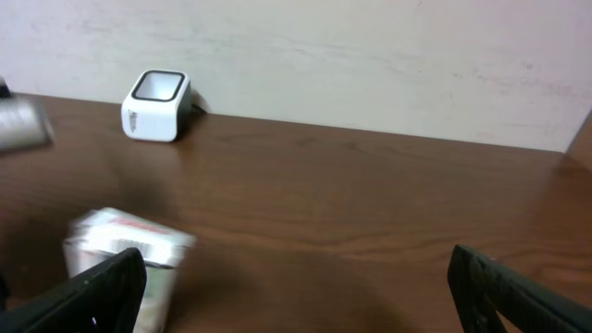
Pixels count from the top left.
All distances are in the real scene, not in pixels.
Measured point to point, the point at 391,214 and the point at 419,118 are 28 centimetres apart.
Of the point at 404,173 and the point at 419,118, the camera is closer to the point at 404,173.
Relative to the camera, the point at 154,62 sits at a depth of 56 centimetres.
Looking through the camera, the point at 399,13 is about 50 centimetres away.
